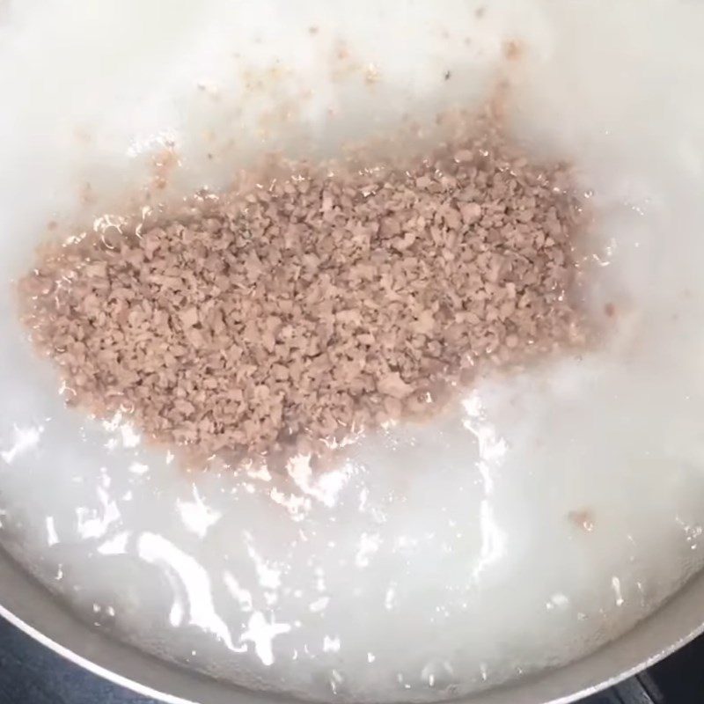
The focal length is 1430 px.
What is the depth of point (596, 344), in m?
0.434
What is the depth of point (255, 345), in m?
0.423
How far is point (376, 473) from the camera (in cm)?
43.4
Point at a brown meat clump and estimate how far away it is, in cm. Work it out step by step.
Location: (311, 298)
Edge pixels: (43, 351), (571, 245)
Size in the image = sqrt((571 - 43)**2 + (351 - 245)**2) = 539 px
Actual size ~ 16.0 cm
Depth = focal length * actual size / size in the image = 1430 * 16.0 / 539 = 42.4 cm
